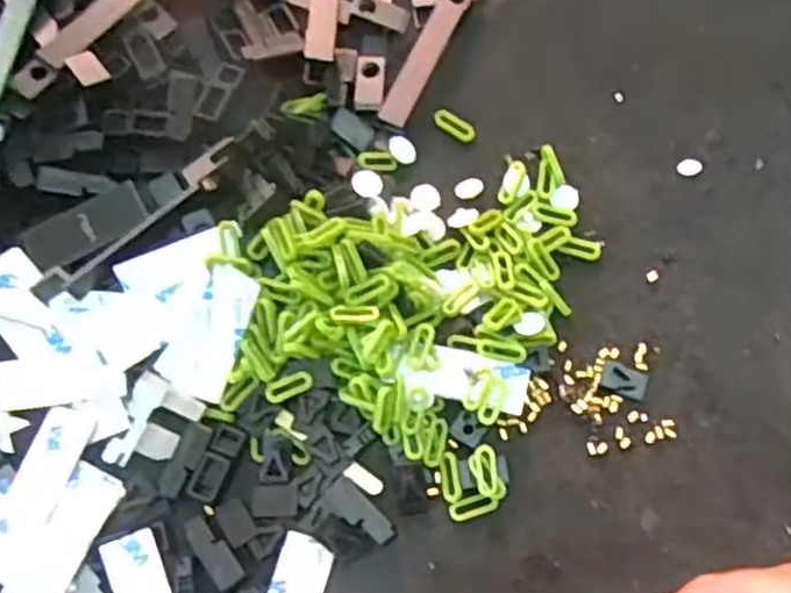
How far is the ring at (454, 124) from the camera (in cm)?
33.7
